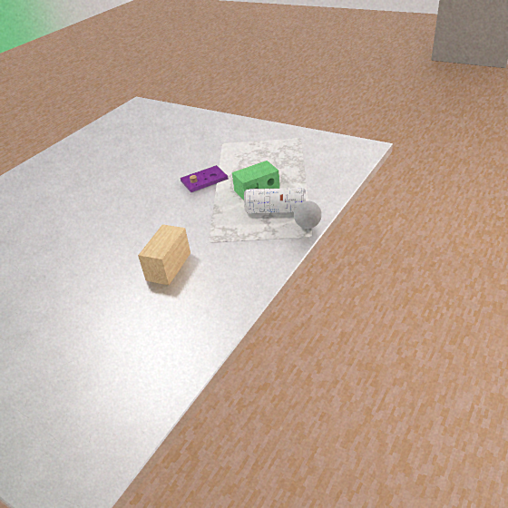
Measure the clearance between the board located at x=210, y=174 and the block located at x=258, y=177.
roughly 2.2in
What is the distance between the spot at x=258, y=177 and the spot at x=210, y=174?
roughly 6.3in
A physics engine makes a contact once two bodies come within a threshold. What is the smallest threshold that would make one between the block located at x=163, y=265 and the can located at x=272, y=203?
roughly 6.2in
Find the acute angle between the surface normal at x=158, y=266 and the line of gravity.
roughly 90°
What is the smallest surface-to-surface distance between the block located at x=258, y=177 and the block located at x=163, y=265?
roughly 8.1in
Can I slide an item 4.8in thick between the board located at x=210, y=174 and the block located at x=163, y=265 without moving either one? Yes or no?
yes
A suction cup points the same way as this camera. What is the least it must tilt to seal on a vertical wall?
roughly 40°
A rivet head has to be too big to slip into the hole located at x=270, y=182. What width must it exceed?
roughly 0.8in
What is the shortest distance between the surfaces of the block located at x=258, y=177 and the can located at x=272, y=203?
roughly 0.6in
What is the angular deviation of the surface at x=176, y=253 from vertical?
roughly 0°
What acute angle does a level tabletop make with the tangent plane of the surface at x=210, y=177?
roughly 5°
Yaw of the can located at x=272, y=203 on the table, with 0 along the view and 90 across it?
roughly 81°
